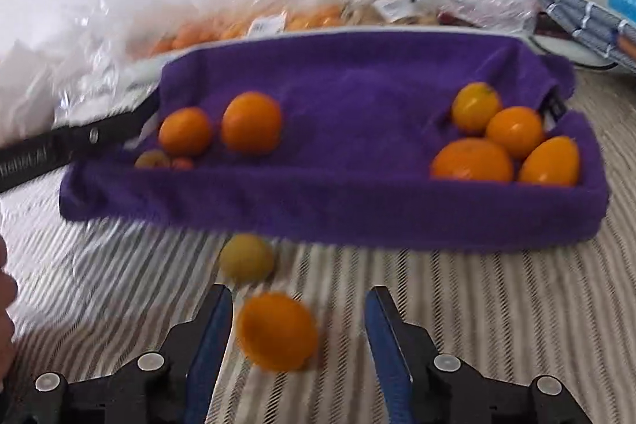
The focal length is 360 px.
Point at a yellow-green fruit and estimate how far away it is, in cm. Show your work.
Pixel: (247, 258)
Endpoints: (218, 258), (275, 258)
Size in pixels = 275 - 218 = 57 px
Actual size ≈ 2.8 cm
Distance from the camera = focal length × actual size / size in pixels = 360 × 2.8 / 57 = 17.7 cm
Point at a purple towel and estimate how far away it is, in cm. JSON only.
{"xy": [348, 191], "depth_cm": 15.9}
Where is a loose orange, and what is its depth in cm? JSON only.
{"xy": [276, 330], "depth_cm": 12.7}
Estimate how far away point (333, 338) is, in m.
0.143
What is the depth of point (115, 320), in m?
0.168
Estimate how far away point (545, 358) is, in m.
0.110
